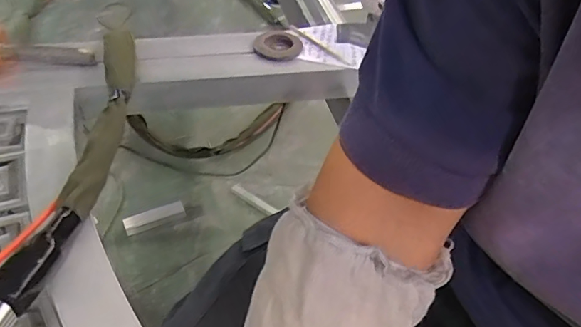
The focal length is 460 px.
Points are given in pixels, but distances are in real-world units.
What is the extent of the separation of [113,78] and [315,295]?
0.617m

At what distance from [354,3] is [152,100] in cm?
158.9

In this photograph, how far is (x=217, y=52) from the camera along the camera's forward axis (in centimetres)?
88.1

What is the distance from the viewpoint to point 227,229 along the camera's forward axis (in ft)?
4.181

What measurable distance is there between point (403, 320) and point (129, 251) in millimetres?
1048

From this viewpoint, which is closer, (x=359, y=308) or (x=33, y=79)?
(x=359, y=308)

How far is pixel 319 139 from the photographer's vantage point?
155.8 cm

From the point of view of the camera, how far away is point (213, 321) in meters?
0.487

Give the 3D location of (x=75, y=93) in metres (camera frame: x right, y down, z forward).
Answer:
(-0.367, -0.119, 0.770)

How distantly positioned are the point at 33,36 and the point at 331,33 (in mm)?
1482

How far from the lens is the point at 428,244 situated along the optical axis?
0.280 m

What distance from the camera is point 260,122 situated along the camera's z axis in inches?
61.09

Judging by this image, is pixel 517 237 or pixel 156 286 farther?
pixel 156 286

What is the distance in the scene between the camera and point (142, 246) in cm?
121.2

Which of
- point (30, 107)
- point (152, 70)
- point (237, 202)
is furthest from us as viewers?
point (237, 202)

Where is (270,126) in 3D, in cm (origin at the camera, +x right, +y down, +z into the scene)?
(-6.7, -12.6, 155.7)

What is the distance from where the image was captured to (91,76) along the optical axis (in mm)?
802

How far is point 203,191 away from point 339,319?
110.1cm

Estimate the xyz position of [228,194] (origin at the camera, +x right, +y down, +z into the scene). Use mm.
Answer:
(-185, 94, 1363)

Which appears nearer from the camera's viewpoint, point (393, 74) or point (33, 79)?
point (393, 74)

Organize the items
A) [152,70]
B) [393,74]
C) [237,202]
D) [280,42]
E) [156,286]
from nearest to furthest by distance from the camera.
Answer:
[393,74], [152,70], [280,42], [156,286], [237,202]

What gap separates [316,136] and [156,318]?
787 millimetres

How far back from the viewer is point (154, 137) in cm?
124.5
